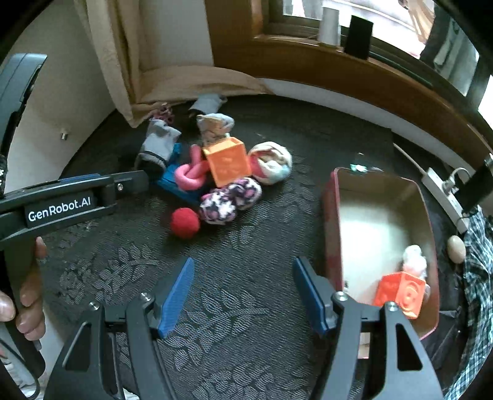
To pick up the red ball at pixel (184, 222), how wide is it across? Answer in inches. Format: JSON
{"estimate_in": 1.6}
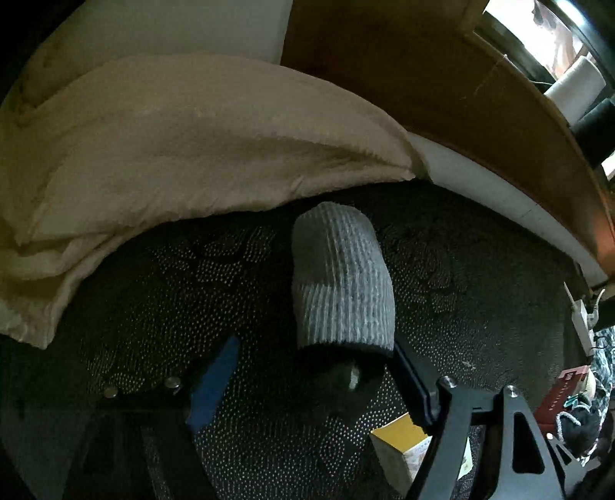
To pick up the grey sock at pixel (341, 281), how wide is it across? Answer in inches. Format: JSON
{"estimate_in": 1.9}
